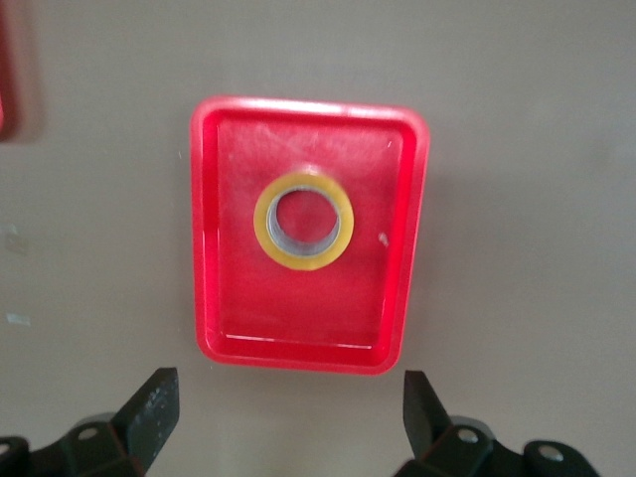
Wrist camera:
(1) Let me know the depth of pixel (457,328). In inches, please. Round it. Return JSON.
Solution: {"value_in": 20}
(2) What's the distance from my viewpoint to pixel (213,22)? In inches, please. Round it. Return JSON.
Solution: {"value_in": 17}
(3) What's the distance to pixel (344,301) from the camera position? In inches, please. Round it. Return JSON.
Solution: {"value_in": 20}
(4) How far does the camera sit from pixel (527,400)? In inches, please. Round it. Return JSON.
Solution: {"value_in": 21}
